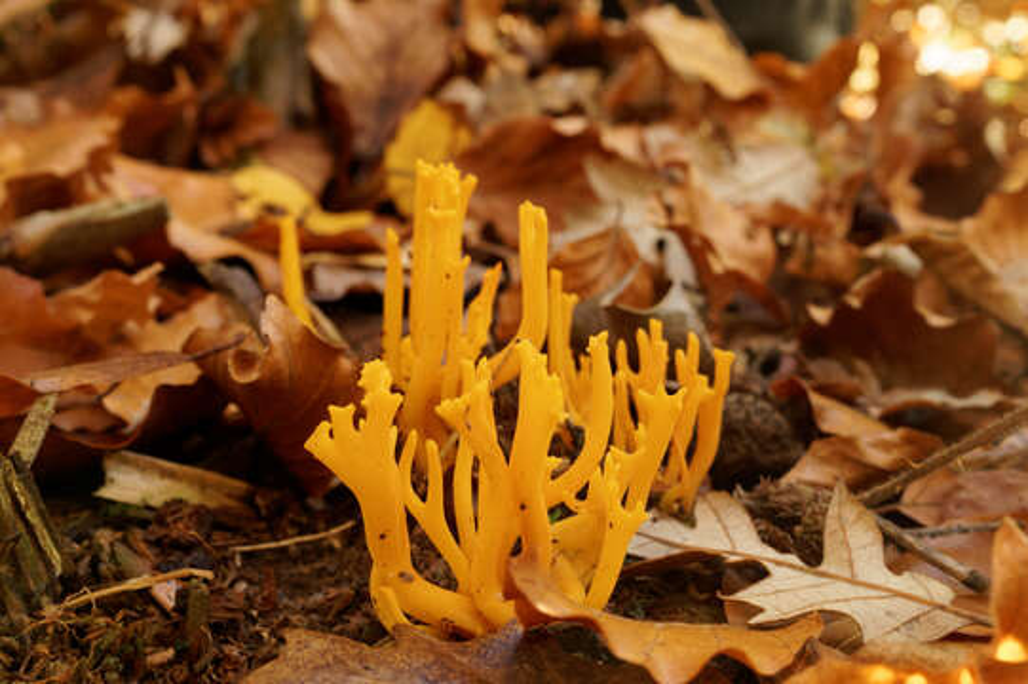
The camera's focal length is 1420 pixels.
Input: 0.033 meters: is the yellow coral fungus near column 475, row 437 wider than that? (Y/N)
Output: Y
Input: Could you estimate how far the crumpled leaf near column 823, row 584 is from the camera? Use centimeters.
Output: It's about 24.1 centimeters away.
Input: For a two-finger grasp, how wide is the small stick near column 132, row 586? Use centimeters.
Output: 0.2 centimeters
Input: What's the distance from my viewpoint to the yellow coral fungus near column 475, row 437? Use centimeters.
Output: 21.9 centimeters.
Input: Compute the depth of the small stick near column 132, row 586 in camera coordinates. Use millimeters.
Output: Maybe 244 millimeters.
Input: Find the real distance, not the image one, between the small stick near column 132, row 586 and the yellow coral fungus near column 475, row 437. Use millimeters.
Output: About 70 millimeters, straight-line.
